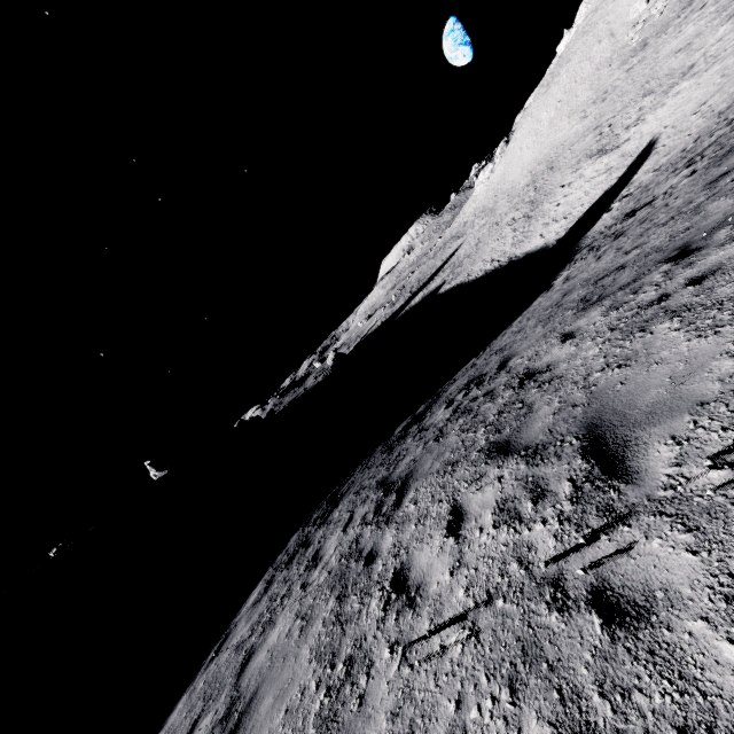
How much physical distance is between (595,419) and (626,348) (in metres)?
1.34

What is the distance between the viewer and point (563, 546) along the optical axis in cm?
286

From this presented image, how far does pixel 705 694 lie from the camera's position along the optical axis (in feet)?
5.36

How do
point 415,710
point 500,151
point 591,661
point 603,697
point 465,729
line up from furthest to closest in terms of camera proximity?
point 500,151, point 415,710, point 465,729, point 591,661, point 603,697

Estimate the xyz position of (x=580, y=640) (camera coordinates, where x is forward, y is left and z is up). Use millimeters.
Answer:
(2242, -1307, -1671)

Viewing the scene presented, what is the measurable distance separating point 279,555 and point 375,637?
7.91 meters

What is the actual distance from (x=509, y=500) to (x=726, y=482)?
1917 millimetres

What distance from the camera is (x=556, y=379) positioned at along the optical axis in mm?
5500

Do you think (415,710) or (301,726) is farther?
(301,726)

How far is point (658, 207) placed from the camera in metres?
11.0

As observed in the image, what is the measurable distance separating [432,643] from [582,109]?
215 feet

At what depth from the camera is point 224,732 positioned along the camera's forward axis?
502cm

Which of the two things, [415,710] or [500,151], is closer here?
[415,710]

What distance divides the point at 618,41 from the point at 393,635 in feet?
231

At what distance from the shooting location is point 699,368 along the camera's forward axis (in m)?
3.15

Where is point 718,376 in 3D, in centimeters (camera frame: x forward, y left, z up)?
(289, -277, -8)

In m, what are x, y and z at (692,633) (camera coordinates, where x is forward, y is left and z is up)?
(1.83, -1.62, -1.33)

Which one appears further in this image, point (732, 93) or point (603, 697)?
point (732, 93)

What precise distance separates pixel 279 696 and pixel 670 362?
19.5 ft

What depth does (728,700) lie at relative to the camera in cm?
156

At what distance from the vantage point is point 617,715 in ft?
6.02

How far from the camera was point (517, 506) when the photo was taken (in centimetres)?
369

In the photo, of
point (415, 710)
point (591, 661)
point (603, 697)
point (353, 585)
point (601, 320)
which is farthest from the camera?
point (601, 320)
